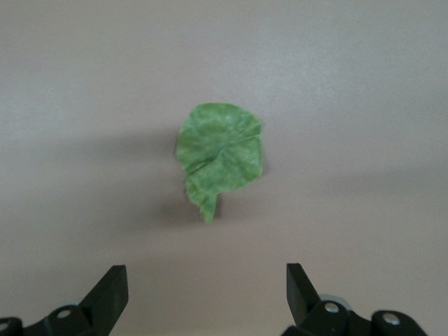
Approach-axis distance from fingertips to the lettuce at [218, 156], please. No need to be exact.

About 178 millimetres.

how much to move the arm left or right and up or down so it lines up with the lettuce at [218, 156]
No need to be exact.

4 millimetres right, 55 millimetres up.

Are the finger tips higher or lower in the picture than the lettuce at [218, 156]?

Lower.

